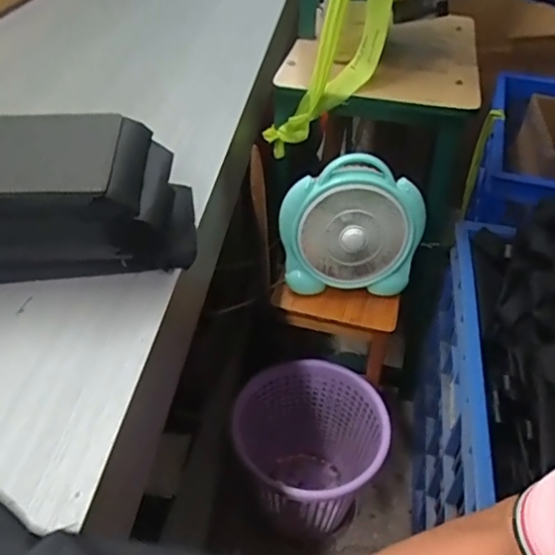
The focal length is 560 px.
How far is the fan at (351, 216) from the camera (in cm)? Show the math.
Edges: (278, 224), (426, 224)
True size ≈ 24.9 cm
Size in the image = 426 − 278 = 148 px
Distance = focal length × true size ÷ size in the image = 560 × 24.9 ÷ 148 = 94.2 cm
